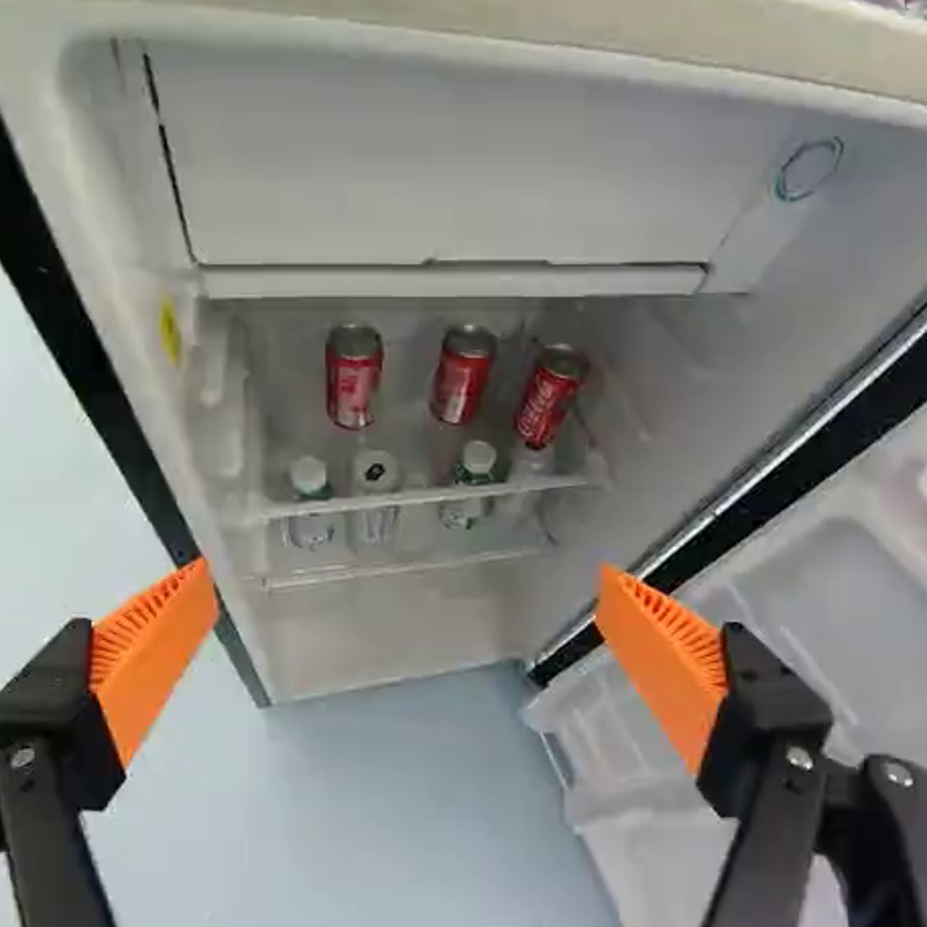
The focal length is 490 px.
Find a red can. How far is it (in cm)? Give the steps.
Position in the image: (466, 356)
Edge pixels: (451, 424), (474, 327)
Size in the image = √((474 - 451)² + (424 - 327)²) = 100 px
Physical size ≈ 10.7 cm
Distance = focal length · physical size / size in the image = 490 · 10.7 / 100 = 52.4 cm
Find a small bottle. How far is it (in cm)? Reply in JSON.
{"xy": [307, 474], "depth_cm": 53.7}
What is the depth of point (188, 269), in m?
0.260
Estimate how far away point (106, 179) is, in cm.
17.7
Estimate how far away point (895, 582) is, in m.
0.263
